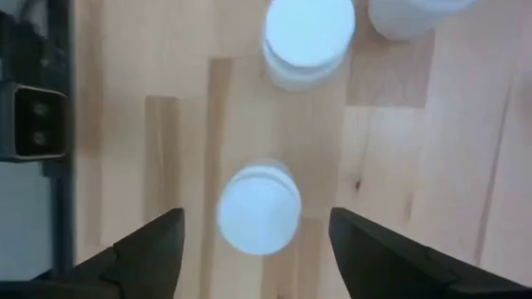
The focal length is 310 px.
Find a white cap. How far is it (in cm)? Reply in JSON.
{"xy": [260, 203], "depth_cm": 13.5}
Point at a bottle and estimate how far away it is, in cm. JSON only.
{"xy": [405, 13], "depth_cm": 14.8}
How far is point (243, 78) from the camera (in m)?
0.20
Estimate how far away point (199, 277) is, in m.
0.22
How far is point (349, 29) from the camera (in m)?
0.12
